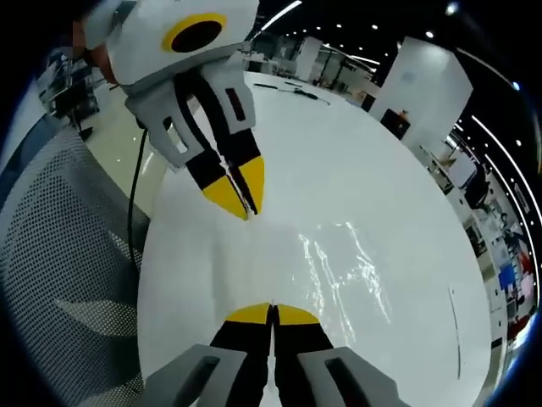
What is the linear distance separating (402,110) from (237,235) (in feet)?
9.197

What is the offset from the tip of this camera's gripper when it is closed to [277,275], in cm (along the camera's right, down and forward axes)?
(-0.5, 1.3, 6.8)

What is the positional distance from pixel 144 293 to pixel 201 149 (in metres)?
0.156

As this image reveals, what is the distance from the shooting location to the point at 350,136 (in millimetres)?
560

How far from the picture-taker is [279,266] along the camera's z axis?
203mm

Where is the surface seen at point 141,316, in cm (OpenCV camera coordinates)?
(-13.2, 10.2, 12.5)

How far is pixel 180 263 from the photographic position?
0.174 meters

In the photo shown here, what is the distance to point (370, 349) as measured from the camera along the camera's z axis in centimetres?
15.5

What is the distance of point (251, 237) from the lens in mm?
218

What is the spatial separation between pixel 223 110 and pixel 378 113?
2.964 meters

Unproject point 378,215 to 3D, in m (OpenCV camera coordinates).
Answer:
(0.218, -0.001, 0.317)

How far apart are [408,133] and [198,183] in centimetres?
277.9

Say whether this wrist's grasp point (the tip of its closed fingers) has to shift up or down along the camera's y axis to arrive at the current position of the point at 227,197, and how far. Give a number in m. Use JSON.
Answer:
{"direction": "up", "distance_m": 0.070}

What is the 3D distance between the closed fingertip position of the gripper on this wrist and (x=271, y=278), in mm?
67

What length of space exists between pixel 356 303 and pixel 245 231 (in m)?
0.173

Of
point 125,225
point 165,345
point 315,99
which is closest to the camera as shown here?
point 165,345

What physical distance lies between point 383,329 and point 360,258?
0.381 feet

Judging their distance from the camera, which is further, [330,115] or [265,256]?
[330,115]

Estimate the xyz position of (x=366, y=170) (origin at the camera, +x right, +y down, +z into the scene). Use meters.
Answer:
(0.257, -0.126, 0.427)

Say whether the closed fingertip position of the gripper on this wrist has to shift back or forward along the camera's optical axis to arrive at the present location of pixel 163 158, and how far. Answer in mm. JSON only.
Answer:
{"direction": "back", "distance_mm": 28}

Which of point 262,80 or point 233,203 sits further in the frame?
point 262,80

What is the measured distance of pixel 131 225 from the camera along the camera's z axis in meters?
0.167

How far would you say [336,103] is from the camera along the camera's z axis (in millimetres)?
991

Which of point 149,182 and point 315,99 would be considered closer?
point 149,182

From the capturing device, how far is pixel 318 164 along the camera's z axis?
1.197 feet

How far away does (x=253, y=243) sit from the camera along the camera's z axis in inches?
8.41

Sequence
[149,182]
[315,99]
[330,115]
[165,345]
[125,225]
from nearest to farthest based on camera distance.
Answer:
[165,345] → [125,225] → [149,182] → [330,115] → [315,99]
